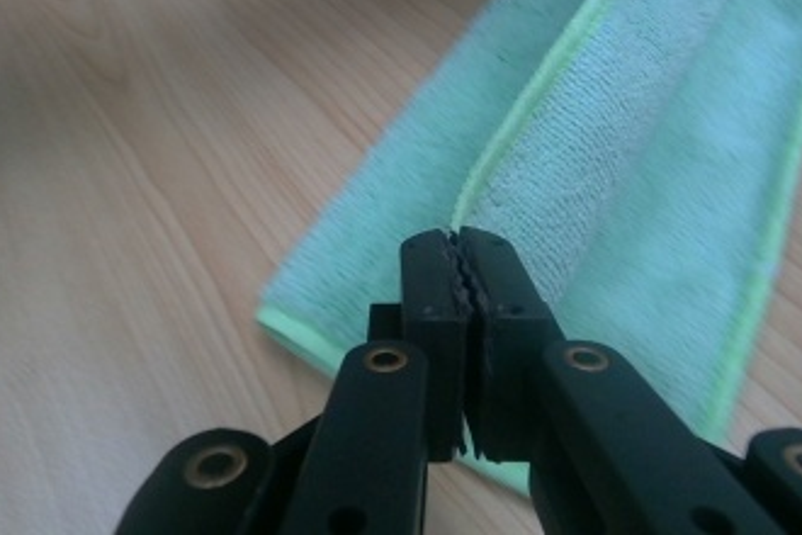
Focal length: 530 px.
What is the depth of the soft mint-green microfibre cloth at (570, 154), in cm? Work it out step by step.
Physical size ≈ 13.1 cm
Opposite edges: (409, 107), (787, 218)
Size in pixels = √((787 − 409)² + (218 − 107)²) = 394 px
Distance from the camera = focal length × physical size / size in pixels = 530 × 13.1 / 394 = 17.6 cm
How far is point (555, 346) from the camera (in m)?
0.07
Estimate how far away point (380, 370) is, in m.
0.07
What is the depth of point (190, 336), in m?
0.16
